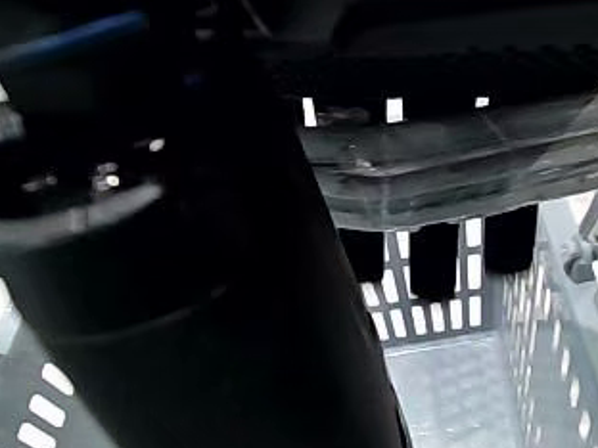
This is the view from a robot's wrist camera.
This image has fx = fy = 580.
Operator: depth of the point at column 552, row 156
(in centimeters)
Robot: ~8.9 cm
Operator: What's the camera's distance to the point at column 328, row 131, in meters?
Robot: ~0.097 m
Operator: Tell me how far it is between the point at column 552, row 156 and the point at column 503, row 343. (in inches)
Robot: ~13.7 in
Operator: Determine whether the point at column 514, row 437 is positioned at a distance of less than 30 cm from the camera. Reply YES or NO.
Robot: NO
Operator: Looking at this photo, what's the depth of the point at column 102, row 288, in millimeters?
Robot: ~52 mm
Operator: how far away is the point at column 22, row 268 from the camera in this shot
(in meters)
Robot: ~0.053 m
